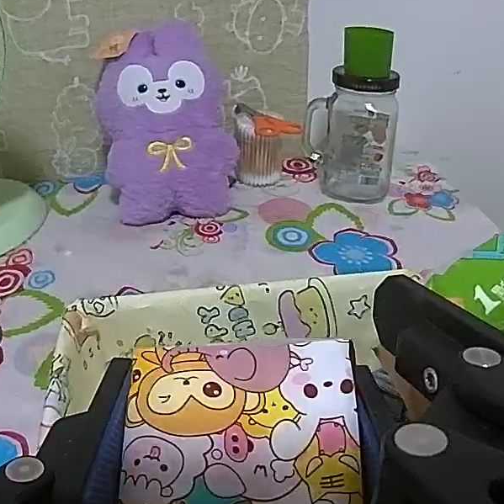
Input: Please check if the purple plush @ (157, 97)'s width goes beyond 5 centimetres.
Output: yes
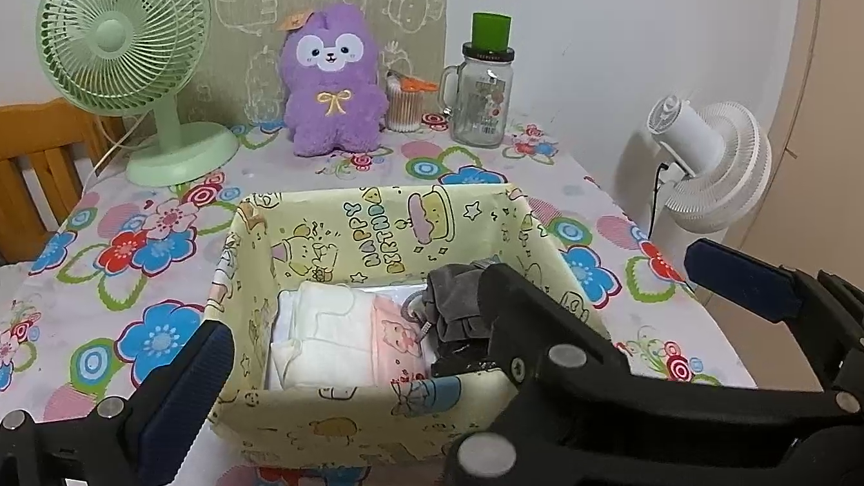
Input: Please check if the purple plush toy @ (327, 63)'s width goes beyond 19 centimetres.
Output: no
